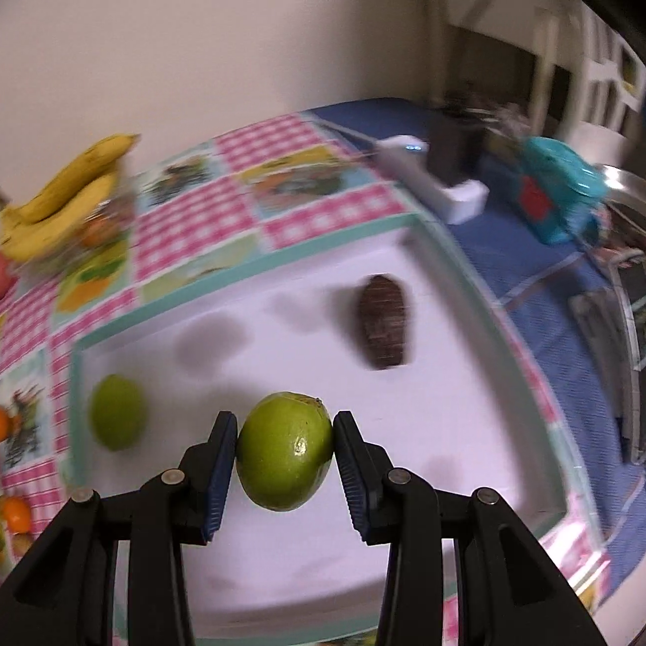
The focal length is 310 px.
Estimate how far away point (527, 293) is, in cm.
18.0
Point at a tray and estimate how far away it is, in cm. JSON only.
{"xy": [257, 328], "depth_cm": 21.1}
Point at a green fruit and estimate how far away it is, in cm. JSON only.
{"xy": [284, 447], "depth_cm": 10.0}
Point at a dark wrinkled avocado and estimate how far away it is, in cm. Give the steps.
Position in the image: (381, 303)
Endpoints: (382, 275), (382, 368)
Apparent size = 368 - 275 = 93 px
Actual size ≈ 5.5 cm
Distance = focal length × actual size / apparent size = 310 × 5.5 / 93 = 18.3 cm
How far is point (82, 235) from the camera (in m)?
0.27
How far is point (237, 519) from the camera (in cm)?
15.8
